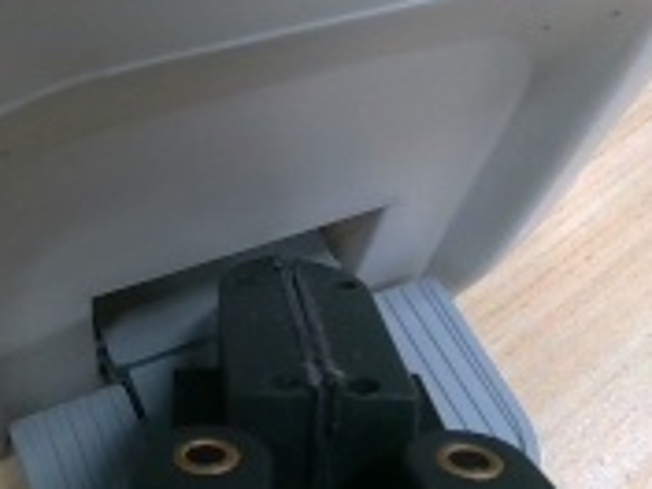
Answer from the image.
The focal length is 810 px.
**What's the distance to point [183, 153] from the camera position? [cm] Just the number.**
7.7

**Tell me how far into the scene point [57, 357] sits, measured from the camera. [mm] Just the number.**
85

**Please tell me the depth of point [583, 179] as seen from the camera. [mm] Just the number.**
166

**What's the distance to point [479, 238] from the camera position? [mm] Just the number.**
120

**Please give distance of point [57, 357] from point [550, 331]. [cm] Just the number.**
8.9

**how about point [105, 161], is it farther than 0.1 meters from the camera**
no

